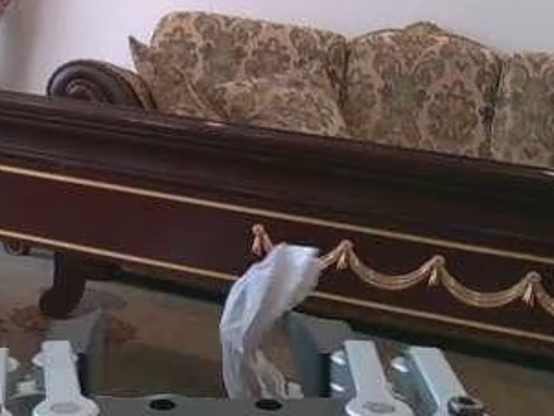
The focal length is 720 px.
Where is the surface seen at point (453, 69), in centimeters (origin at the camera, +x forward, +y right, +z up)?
(265.5, 61.5, 49.6)

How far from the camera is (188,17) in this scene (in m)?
2.744

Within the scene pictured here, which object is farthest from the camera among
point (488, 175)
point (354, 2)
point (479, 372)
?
point (354, 2)

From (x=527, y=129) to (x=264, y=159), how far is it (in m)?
1.889

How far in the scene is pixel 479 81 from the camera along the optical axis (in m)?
2.652

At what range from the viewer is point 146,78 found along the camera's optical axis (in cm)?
226.0

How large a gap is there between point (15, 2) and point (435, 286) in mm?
2760

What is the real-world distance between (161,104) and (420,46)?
3.351 feet

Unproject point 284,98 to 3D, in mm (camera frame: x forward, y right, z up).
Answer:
(2484, 20, 376)

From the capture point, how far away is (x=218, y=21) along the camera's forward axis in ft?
8.967

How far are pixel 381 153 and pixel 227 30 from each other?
77.37 inches

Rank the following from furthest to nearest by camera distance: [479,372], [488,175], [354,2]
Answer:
[354,2], [479,372], [488,175]

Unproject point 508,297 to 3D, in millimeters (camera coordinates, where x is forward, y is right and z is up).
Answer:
(918, 272, -105)

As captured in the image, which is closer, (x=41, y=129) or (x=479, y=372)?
(x=41, y=129)

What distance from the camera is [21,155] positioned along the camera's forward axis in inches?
37.77

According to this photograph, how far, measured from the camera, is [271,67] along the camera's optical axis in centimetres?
265.8

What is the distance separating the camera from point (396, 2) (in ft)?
9.641

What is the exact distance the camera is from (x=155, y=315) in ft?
6.167

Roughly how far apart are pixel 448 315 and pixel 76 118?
530 millimetres

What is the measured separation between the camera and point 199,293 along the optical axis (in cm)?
213.3

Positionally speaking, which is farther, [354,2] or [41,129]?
[354,2]

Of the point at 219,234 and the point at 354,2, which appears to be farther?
the point at 354,2

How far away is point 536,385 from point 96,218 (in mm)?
1350
